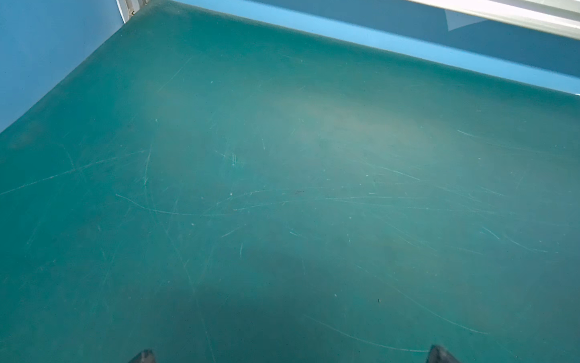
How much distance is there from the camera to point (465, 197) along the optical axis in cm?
21.9

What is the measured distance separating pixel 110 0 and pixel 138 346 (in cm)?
36.5

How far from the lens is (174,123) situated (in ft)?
0.751

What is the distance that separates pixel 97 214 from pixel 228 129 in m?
0.111

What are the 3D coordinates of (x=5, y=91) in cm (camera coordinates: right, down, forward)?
(-24.6, -7.3, 23.6)

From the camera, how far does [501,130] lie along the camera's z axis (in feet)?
0.909

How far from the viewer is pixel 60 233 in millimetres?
163

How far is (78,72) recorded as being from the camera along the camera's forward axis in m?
0.260

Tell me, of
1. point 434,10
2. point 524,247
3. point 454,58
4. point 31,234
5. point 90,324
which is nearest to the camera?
point 90,324

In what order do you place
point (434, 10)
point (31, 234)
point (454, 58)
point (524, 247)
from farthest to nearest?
point (454, 58)
point (434, 10)
point (524, 247)
point (31, 234)

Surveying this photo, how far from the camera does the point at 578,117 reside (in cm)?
30.9

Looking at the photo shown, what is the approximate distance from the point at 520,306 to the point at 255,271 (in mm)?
172

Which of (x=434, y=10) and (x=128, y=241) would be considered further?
(x=434, y=10)

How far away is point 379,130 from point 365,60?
4.61 inches

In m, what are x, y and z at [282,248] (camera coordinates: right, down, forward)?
(-0.005, 0.041, 0.174)

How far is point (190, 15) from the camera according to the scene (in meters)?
0.346

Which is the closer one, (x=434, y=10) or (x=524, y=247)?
(x=524, y=247)

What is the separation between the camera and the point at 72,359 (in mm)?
127

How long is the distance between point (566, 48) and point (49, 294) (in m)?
0.528

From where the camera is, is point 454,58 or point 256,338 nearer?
point 256,338

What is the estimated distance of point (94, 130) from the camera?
216mm

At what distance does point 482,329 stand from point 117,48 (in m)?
0.388

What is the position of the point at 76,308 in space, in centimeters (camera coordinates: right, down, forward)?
(-11.4, 6.3, 14.0)
